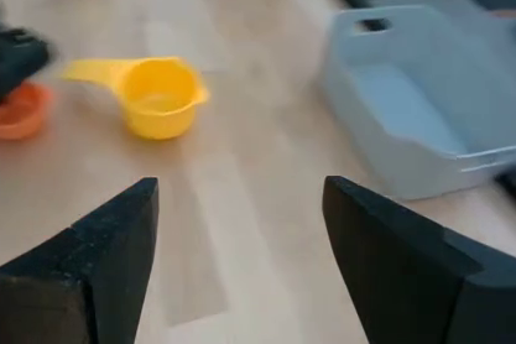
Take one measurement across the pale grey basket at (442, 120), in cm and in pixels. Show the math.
True span: about 15.5 cm
Edges: (354, 140), (481, 54)
Span in pixels = sqrt((481 - 354)^2 + (140 - 54)^2) = 153 px
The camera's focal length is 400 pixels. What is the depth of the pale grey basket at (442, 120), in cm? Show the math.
Distance = focal length * true span / span in pixels = 400 * 15.5 / 153 = 40.5 cm
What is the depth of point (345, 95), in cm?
40.3
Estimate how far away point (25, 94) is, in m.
0.36
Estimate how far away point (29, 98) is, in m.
0.36
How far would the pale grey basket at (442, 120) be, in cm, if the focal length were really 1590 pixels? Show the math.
Distance = focal length * true span / span in pixels = 1590 * 15.5 / 153 = 161.1 cm
